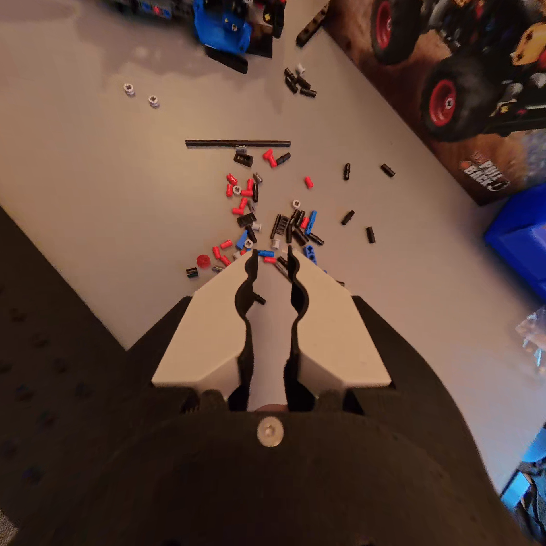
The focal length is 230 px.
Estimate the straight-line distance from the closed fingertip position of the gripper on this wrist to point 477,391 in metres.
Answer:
0.254

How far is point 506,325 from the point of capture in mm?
245

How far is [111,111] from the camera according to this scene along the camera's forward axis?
0.192 meters

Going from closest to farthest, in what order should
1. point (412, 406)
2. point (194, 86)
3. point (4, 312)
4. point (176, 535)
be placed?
point (176, 535) → point (412, 406) → point (4, 312) → point (194, 86)

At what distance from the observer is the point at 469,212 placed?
25.4cm

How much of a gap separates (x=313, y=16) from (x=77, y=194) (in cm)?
29.5

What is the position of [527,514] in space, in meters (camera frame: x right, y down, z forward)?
(1.184, 1.124, 1.066)

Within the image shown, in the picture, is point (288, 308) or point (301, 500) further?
point (288, 308)

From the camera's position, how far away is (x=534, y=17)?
0.494 feet

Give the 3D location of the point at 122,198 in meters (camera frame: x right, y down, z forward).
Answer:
(-0.122, -0.061, 0.187)

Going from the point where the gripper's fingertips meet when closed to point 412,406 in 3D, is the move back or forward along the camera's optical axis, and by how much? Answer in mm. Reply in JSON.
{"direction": "back", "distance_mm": 95}

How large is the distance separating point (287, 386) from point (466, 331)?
0.193 metres

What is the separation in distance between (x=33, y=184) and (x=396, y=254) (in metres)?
0.316

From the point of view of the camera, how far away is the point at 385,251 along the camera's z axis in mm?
228

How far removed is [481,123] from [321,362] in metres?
0.274

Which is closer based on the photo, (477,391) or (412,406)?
(412,406)

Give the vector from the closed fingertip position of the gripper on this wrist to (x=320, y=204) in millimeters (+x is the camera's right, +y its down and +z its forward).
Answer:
(45, -52, 68)

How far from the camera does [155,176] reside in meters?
0.194

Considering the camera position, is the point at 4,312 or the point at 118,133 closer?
the point at 4,312

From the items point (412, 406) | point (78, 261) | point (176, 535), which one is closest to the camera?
point (176, 535)

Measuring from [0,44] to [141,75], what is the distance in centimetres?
10.2

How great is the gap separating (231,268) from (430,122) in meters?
0.266

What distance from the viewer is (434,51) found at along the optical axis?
0.639ft

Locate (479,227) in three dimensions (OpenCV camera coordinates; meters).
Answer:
(0.229, -0.050, 0.254)

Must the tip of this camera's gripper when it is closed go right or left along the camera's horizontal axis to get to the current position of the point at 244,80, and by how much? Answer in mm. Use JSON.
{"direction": "left", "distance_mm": 28}

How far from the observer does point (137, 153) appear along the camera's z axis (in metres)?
0.193

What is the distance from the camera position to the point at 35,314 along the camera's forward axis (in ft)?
0.491
